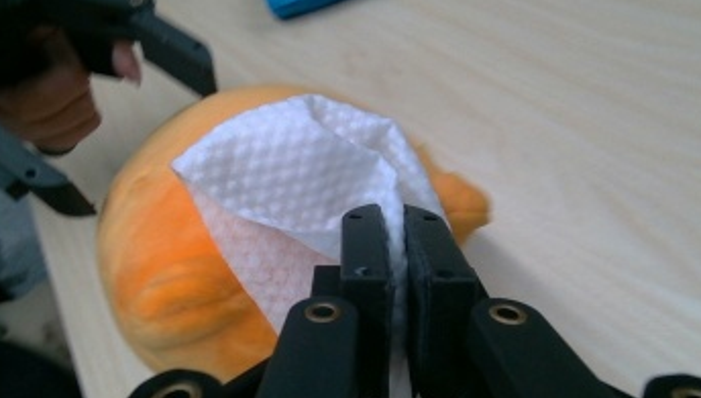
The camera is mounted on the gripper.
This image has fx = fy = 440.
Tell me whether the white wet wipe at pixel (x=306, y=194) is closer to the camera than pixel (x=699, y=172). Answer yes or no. yes
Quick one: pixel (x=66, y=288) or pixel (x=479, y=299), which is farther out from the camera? Probably pixel (x=66, y=288).
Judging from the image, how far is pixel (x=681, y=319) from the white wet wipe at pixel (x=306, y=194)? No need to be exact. That's roughly 16 cm.
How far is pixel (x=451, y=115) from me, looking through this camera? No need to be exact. Estimated at 27 cm.
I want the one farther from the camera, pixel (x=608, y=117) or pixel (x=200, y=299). Pixel (x=608, y=117) is farther.
